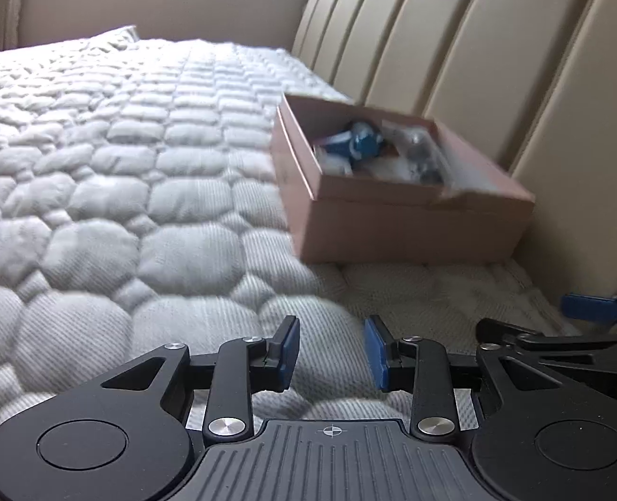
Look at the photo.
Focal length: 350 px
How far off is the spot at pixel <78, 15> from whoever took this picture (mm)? Approximately 1392 mm.
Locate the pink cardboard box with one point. <406, 218>
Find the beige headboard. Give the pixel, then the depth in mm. <544, 81>, 266 mm
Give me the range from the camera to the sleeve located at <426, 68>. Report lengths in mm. I don't see the sleeve anywhere in the frame.
